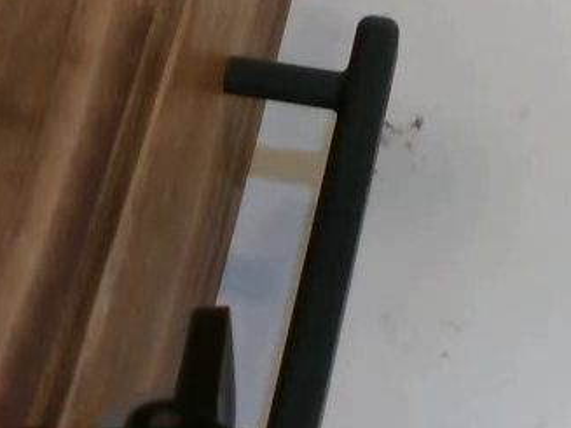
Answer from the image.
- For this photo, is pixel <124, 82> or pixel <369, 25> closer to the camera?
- Pixel <124, 82>
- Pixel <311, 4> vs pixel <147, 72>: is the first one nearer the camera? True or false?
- False
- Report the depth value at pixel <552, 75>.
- 41 cm
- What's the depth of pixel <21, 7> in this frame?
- 29 cm
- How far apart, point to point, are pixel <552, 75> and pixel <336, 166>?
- 13 cm
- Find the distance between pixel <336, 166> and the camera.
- 33 cm
